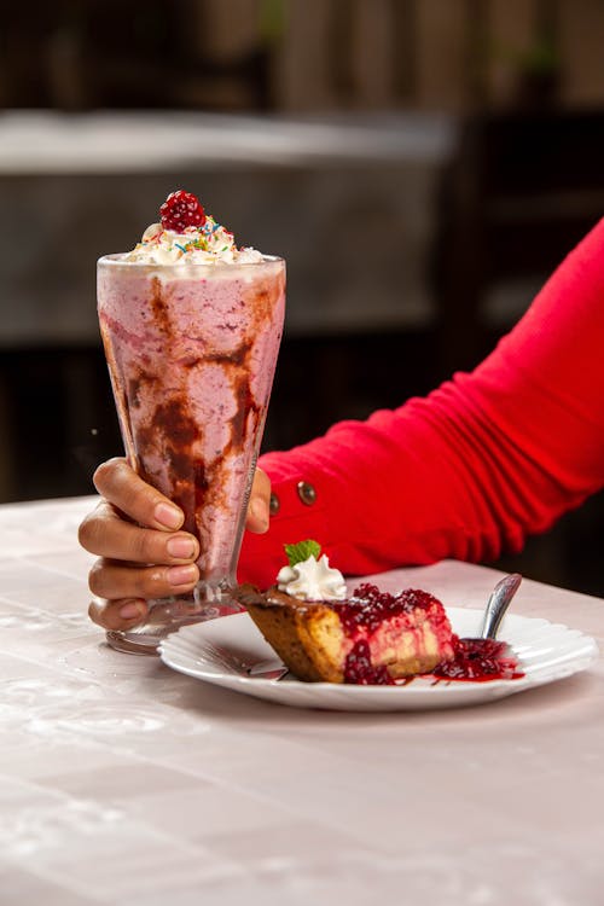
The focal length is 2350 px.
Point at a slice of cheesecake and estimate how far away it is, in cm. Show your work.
Position in the image: (353, 634)
Opposite edges: (256, 625), (452, 642)
Span in pixels = √((452 − 256)² + (642 − 625)²) = 197 px
Physical span ≈ 8.4 cm
Depth = focal length × physical span ÷ span in pixels = 2350 × 8.4 ÷ 197 = 100.2 cm
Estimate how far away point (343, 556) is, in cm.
128.7
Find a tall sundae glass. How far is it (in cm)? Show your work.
Position in the image: (192, 387)
Opposite edges: (189, 195), (196, 619)
Span in pixels = √((196 − 189)² + (619 − 195)²) = 424 px
Physical span ≈ 20.0 cm
Depth = focal length × physical span ÷ span in pixels = 2350 × 20.0 ÷ 424 = 110.8 cm
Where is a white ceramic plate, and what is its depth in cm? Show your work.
Position in the image: (248, 648)
Opposite edges: (168, 666), (596, 658)
Span in pixels = √((596 − 168)² + (666 − 658)²) = 428 px
Physical span ≈ 18.7 cm
Depth = focal length × physical span ÷ span in pixels = 2350 × 18.7 ÷ 428 = 102.7 cm
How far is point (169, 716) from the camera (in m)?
0.995
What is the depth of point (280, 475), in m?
1.320
